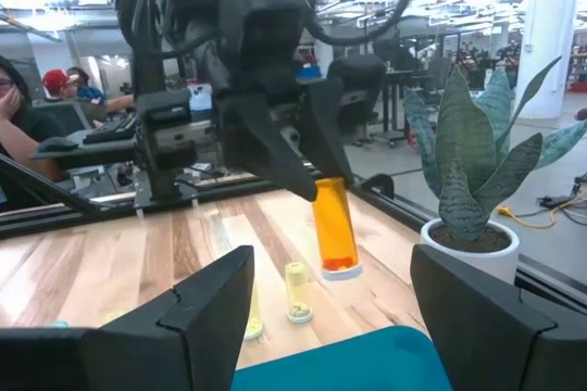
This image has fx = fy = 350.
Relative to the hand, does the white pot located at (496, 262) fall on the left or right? right
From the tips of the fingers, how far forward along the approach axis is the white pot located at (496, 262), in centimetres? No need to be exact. 19 centimetres
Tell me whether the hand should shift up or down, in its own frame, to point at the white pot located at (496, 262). down
